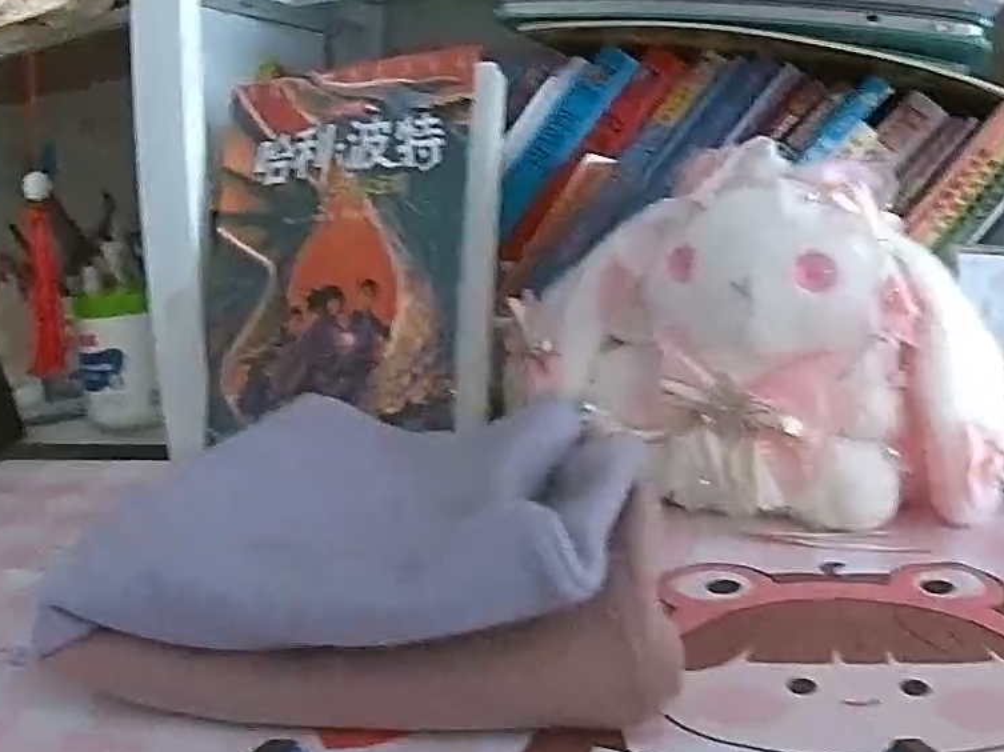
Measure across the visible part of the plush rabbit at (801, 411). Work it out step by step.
Physical size ≈ 18.2 cm
Edges: (652, 207), (883, 523)
Size in pixels = √((883 - 652)² + (523 - 207)²) = 391 px
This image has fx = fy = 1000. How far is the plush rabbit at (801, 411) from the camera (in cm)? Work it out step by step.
Distance = focal length · physical size / size in pixels = 1000 · 18.2 / 391 = 46.5 cm
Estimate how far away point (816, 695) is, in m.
0.311
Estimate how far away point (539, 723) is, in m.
0.286
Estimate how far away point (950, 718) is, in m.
0.290
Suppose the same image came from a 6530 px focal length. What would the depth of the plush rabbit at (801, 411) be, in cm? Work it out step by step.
Distance = focal length · physical size / size in pixels = 6530 · 18.2 / 391 = 304.0 cm
